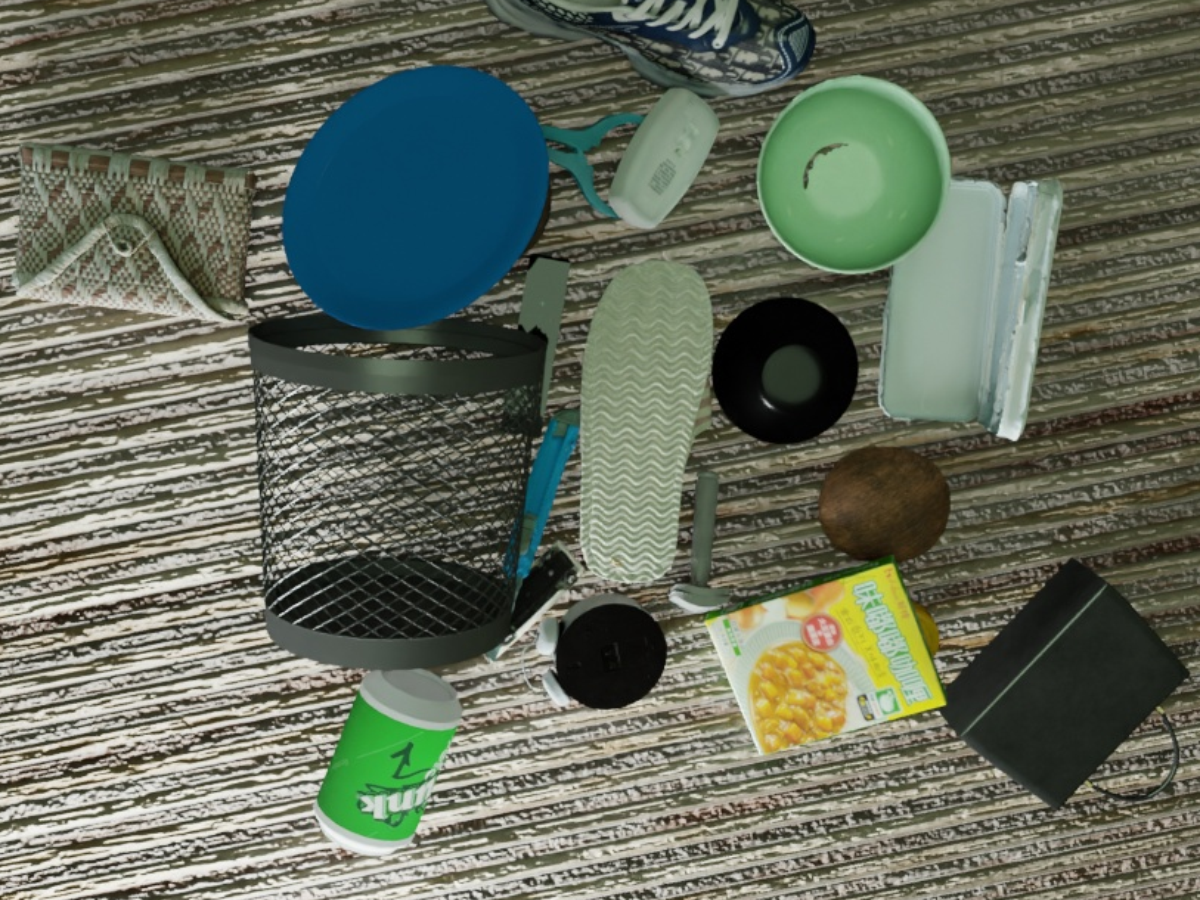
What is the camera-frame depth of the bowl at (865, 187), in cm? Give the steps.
Edges: (853, 75), (853, 275)
Physical span across the view ≈ 15.9 cm
Span in pixels = 275 - 75 = 200 px
Focal length ≈ 1350 px
Depth = focal length · physical span / span in pixels = 1350 · 15.9 / 200 = 107.3 cm
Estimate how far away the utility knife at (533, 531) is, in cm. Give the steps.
Edges: (560, 410), (501, 654)
Physical span across the view ≈ 20.8 cm
Span in pixels = √((560 - 501)² + (654 - 410)²) = 251 px
Depth = focal length · physical span / span in pixels = 1350 · 20.8 / 251 = 111.9 cm
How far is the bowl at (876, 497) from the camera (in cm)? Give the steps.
Edges: (818, 504), (950, 504)
Physical span across the view ≈ 11.2 cm
Span in pixels = 950 - 818 = 132 px
Depth = focal length · physical span / span in pixels = 1350 · 11.2 / 132 = 114.5 cm
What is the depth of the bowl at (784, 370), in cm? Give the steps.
Edges: (711, 370), (858, 370)
Physical span across the view ≈ 12.1 cm
Span in pixels = 858 - 711 = 147 px
Depth = focal length · physical span / span in pixels = 1350 · 12.1 / 147 = 111.1 cm
